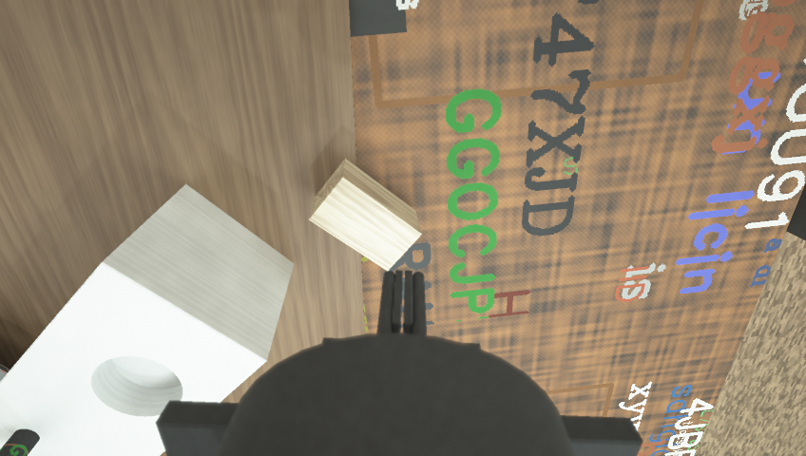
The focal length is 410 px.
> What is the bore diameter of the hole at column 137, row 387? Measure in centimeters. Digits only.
3.3
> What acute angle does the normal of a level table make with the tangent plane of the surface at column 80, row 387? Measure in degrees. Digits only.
90
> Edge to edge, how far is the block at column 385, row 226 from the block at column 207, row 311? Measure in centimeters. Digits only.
3.8
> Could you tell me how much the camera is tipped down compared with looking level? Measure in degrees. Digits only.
63
